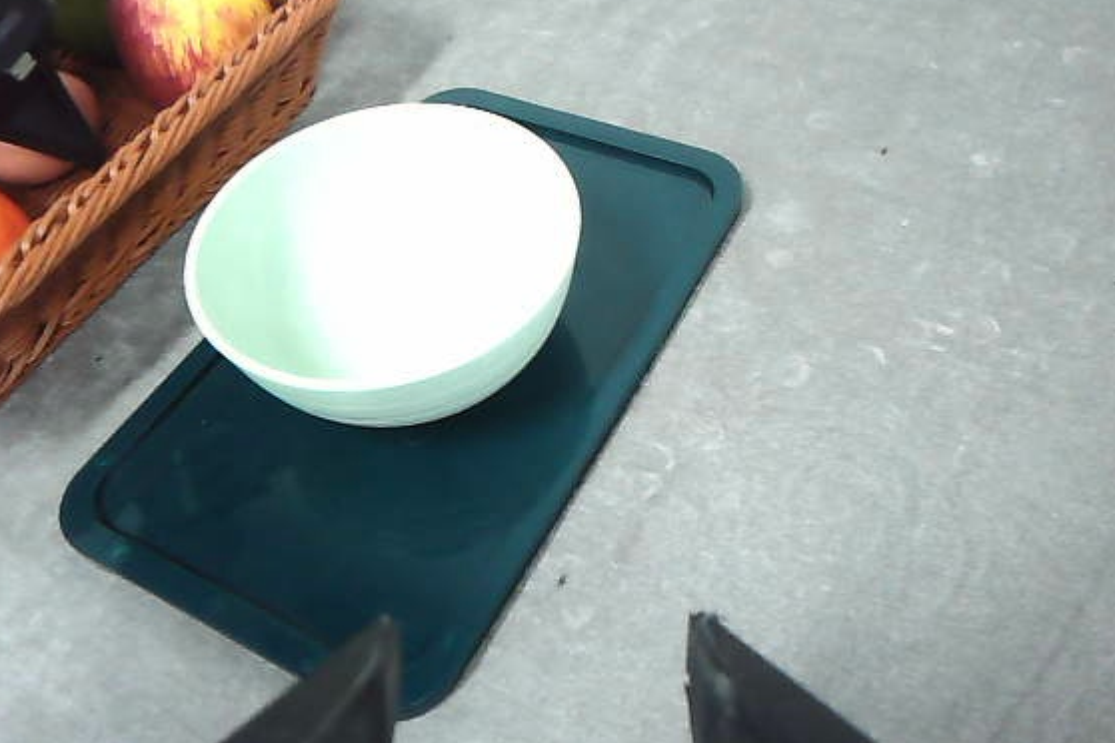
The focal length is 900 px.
Width of the bowl located at (x=376, y=268) please. Round it.

Roughly 13 centimetres

Give an estimate of the distance between the egg located at (x=4, y=162) and the bowl located at (x=376, y=268). Round it.

Roughly 18 centimetres

Between the dark tray located at (x=284, y=524) and the egg located at (x=4, y=162), which is nearer the lens?

The dark tray

In the actual world, the wicker basket located at (x=102, y=222) is how far from the dark tray located at (x=284, y=524)? Round it.

Roughly 15 centimetres

